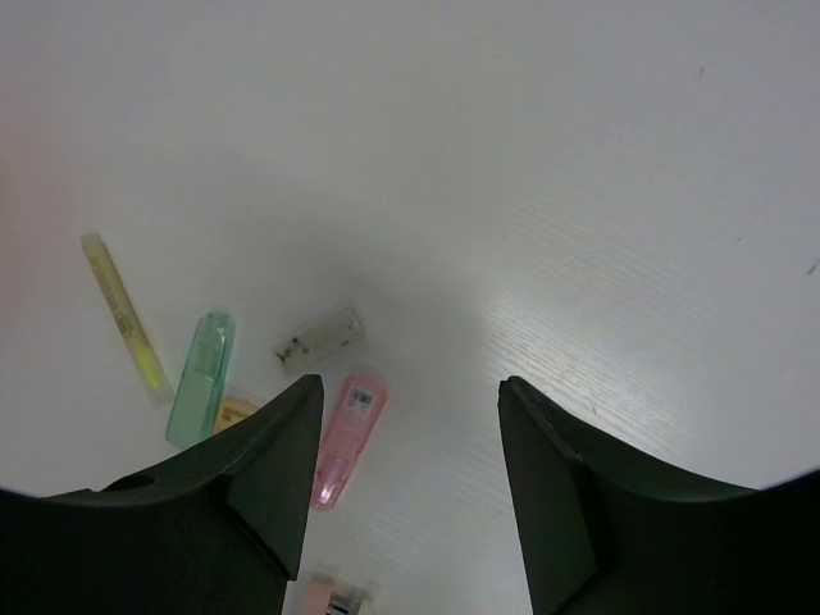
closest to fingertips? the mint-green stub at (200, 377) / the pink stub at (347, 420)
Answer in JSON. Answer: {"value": "pink stub"}
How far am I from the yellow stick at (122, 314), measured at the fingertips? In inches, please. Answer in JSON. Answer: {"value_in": 9.9}
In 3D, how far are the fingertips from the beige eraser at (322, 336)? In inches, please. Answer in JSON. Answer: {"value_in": 6.4}
